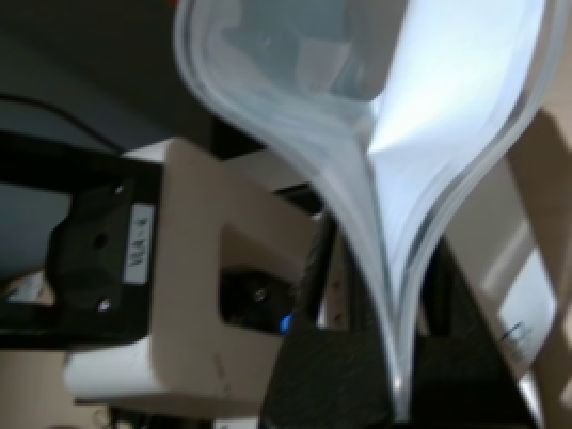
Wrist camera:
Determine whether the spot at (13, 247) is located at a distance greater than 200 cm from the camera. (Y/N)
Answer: N.
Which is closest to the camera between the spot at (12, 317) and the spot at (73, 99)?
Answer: The spot at (12, 317).
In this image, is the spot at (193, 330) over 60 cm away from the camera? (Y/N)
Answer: N.
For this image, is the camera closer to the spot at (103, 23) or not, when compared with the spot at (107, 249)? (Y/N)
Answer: N.
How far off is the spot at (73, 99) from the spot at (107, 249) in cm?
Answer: 85.1 cm.
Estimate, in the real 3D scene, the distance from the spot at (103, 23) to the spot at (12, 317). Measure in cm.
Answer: 75.2 cm.
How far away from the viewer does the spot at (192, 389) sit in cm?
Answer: 26.0 cm.
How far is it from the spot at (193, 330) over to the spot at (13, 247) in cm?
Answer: 153.8 cm.
